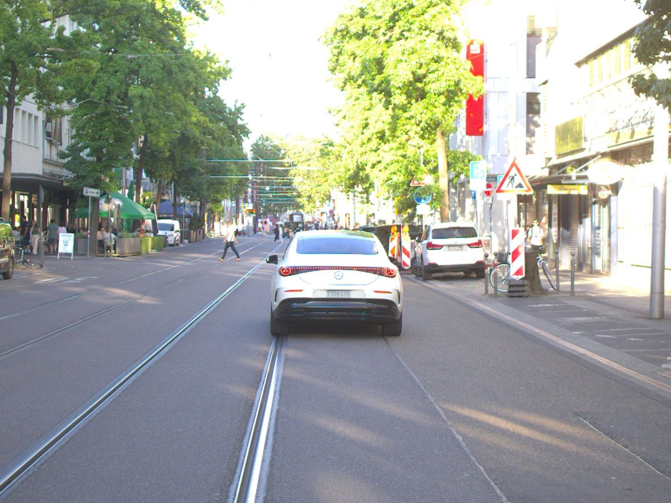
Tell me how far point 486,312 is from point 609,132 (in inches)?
686

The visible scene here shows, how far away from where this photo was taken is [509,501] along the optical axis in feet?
27.1

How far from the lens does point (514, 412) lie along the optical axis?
12.2 m

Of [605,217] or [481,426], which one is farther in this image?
[605,217]

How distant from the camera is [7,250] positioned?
136 feet

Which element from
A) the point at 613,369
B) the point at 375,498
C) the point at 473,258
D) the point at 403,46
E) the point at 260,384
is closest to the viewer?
the point at 375,498

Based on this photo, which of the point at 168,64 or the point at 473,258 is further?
the point at 168,64

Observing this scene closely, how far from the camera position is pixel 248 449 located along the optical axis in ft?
32.6

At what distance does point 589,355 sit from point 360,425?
7709 mm

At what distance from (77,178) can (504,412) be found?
62082 mm

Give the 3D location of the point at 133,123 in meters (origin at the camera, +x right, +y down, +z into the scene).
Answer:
(-9.85, -6.17, 70.90)

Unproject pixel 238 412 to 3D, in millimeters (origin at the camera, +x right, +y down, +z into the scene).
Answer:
(-781, 1299, 11810)

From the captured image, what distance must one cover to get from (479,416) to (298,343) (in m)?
6.96

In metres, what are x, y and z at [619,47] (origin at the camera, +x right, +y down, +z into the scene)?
(8.27, -5.91, 42.59)

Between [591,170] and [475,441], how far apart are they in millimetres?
37899

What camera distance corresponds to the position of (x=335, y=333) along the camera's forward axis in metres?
20.1

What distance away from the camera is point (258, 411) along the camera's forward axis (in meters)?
11.9

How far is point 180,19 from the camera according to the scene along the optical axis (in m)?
69.4

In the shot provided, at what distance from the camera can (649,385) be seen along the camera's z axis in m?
14.9

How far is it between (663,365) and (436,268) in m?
27.3

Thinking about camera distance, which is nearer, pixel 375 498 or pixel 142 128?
pixel 375 498

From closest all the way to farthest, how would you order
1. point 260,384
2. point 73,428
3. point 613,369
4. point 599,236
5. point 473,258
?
point 73,428, point 260,384, point 613,369, point 473,258, point 599,236

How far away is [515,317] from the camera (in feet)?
83.2
